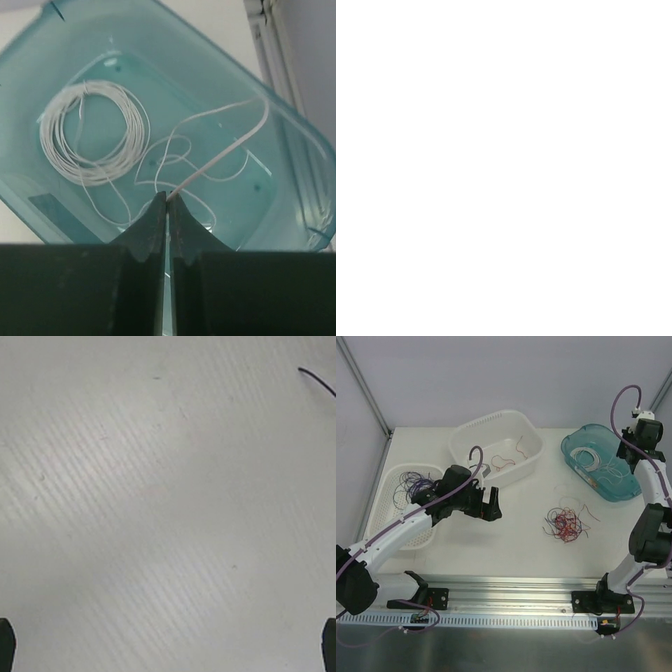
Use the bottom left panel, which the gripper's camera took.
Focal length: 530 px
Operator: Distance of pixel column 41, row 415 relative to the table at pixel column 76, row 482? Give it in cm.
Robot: ~3.9 centimetres
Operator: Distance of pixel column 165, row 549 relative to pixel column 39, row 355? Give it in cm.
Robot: ~12.4 centimetres
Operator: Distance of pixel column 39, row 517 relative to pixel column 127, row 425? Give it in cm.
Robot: ~7.0 centimetres
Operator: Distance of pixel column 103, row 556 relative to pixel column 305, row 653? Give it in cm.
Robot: ~15.8 centimetres
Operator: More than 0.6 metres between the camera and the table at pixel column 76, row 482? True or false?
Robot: false
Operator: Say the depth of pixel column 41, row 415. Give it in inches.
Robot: Somewhere near 11.2 inches.
